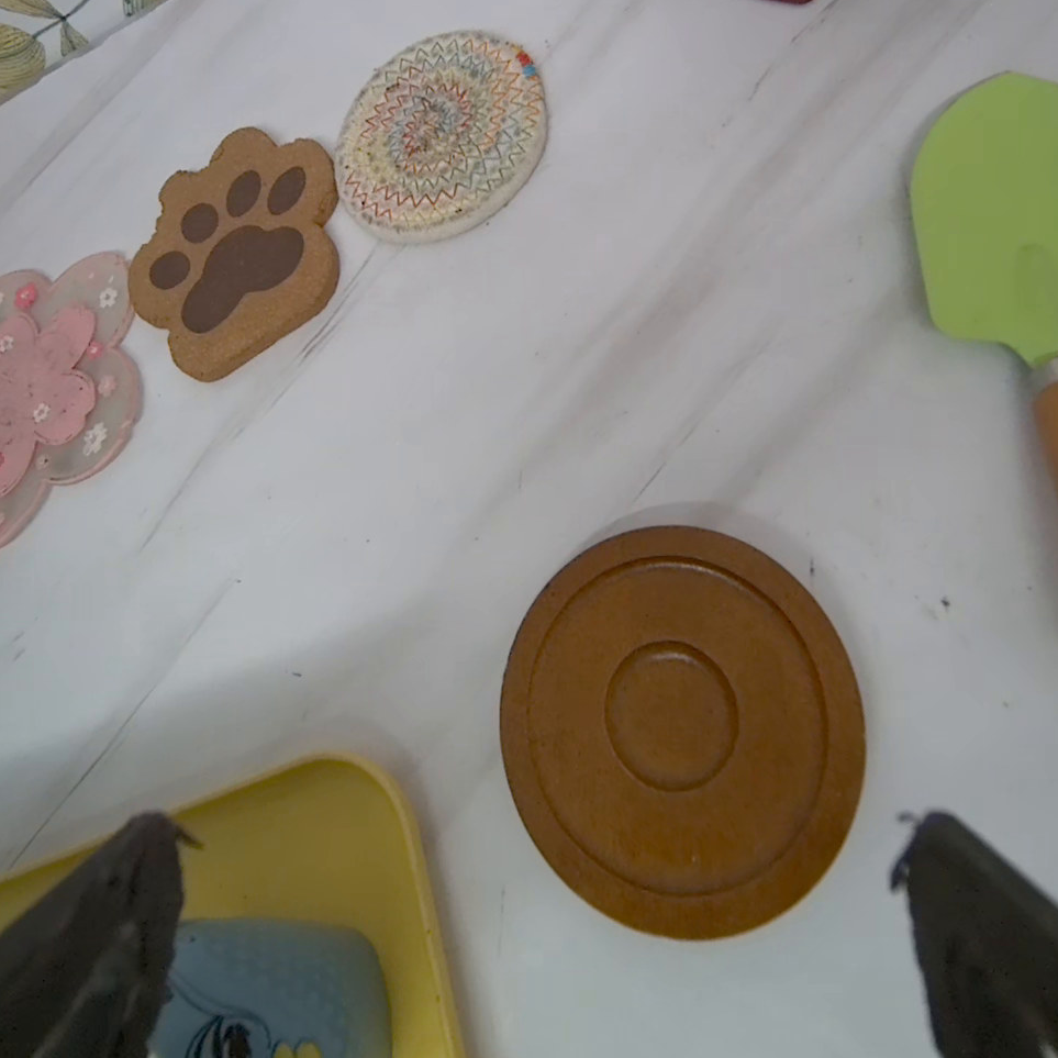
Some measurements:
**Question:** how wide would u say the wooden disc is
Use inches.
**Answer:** 4.2

